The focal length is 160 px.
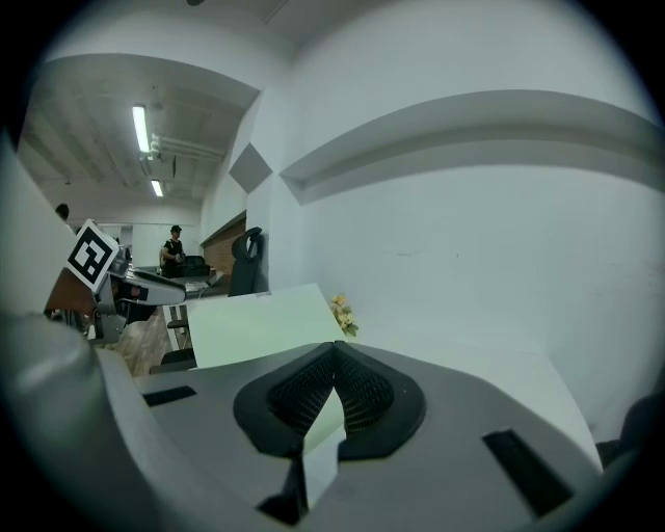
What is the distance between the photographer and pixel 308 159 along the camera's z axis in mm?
630

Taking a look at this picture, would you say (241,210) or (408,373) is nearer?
(408,373)

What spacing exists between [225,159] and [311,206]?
2396 millimetres

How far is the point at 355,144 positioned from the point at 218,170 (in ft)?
10.157

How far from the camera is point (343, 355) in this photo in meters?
0.093

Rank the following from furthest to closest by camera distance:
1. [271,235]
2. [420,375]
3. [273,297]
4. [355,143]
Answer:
1. [271,235]
2. [355,143]
3. [273,297]
4. [420,375]

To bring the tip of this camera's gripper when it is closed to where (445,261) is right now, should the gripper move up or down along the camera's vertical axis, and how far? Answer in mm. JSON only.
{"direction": "up", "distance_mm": 65}

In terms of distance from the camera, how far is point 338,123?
47.2 cm

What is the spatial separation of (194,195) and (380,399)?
6.100m

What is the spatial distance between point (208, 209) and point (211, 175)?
0.959 metres

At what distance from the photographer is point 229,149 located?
1887 mm

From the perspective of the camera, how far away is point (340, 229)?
2.269 feet

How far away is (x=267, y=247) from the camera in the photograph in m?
0.760

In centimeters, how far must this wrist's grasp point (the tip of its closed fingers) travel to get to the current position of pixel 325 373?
2.4

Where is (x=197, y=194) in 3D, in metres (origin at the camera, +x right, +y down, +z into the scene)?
(-4.205, -2.166, 3.691)

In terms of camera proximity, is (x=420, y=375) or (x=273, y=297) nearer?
(x=420, y=375)

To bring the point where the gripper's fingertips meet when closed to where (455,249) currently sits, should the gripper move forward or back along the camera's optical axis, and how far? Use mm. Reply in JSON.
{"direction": "forward", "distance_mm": 301}

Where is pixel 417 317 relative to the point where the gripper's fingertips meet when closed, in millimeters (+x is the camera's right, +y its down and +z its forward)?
(290, 127, 384)

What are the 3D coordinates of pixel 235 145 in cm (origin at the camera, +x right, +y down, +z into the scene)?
(-67.2, -80.7, 80.7)

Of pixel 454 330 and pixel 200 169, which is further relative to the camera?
pixel 200 169

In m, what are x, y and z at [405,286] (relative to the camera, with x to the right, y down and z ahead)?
(0.246, 0.073, 0.516)

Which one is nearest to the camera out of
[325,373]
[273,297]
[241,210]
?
[325,373]

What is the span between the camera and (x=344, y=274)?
0.687m

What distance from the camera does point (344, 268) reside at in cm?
68.5

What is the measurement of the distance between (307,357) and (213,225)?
9.988ft

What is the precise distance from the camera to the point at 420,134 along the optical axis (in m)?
0.422

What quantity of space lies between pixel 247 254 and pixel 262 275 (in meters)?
0.210
